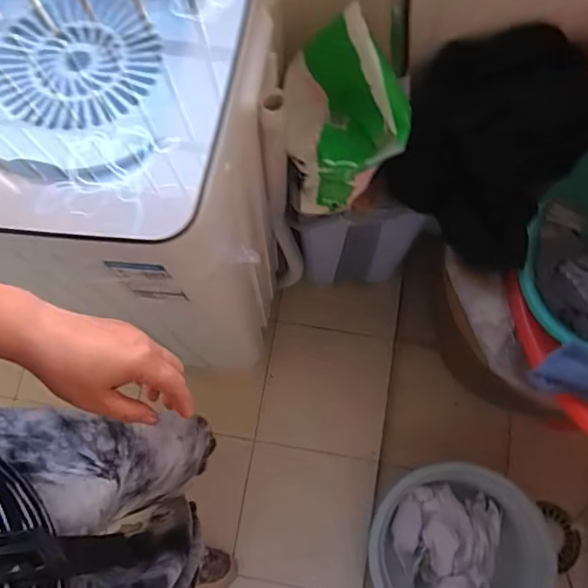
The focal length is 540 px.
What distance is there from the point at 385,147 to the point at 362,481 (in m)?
0.83

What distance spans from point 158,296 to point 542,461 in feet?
3.55

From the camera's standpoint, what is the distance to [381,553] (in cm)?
120.2

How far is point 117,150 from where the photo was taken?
1.693ft

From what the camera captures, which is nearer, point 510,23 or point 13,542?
point 13,542

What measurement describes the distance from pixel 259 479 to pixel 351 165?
0.83m

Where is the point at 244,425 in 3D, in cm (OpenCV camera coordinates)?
(-12.1, 32.8, 130.6)

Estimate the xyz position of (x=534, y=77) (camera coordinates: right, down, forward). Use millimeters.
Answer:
(338, -302, 777)

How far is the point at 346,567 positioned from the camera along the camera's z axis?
1.21 metres

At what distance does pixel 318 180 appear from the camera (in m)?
0.86

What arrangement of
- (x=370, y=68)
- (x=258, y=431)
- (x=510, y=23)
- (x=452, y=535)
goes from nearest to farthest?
(x=370, y=68)
(x=510, y=23)
(x=452, y=535)
(x=258, y=431)

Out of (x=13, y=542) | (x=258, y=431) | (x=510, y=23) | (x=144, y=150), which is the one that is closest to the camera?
(x=13, y=542)

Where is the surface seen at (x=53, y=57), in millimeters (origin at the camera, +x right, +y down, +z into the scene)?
(-259, -253, 594)

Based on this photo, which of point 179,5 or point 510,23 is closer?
point 179,5

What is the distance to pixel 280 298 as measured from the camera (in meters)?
1.37

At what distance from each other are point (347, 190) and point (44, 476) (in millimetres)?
590

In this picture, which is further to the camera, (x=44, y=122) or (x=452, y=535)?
(x=452, y=535)

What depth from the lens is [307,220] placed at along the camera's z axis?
968 millimetres

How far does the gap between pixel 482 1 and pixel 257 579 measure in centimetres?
121.0

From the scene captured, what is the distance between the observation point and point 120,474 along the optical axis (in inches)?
23.57

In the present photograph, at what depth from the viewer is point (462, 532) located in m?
1.17

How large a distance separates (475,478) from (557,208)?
0.65 meters

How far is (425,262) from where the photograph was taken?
4.485ft
